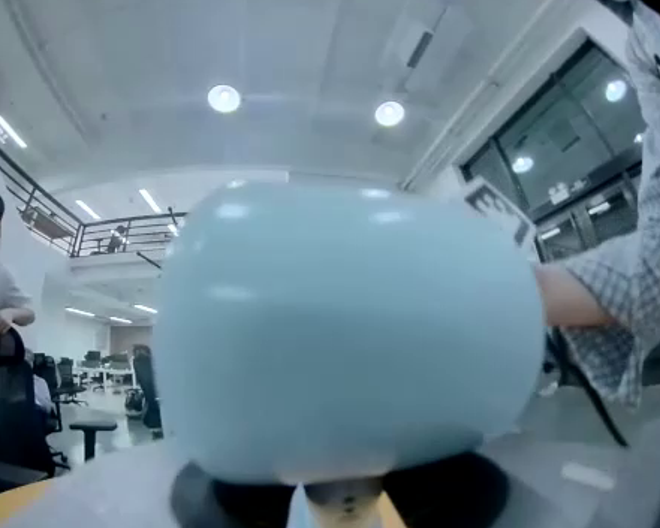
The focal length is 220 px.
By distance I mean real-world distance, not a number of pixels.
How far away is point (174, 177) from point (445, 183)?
5.647 m

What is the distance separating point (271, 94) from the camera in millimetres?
3466

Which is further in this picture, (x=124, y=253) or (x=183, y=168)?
(x=183, y=168)

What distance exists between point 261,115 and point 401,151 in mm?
2935

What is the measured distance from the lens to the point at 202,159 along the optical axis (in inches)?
156.70

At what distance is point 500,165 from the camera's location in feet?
11.045

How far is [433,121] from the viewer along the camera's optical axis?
3886 millimetres

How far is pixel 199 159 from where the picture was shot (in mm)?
3962

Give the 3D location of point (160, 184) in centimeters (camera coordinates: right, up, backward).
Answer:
(-374.0, 190.0, -430.7)

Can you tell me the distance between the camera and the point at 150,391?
1471mm

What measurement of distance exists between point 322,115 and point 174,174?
10.560 feet

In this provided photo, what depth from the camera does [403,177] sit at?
5.112 metres

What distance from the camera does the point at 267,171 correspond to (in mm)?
4517

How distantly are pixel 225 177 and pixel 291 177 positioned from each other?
1.432 meters

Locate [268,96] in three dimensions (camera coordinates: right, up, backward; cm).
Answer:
(-102.9, 294.2, -347.2)

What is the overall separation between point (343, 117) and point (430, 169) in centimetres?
205.2

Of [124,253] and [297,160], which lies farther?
[297,160]

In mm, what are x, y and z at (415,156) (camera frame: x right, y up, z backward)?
(1865, 2423, -4708)

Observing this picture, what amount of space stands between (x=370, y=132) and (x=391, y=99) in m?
0.774

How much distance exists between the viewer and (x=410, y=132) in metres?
4.272

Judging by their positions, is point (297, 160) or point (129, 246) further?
point (297, 160)
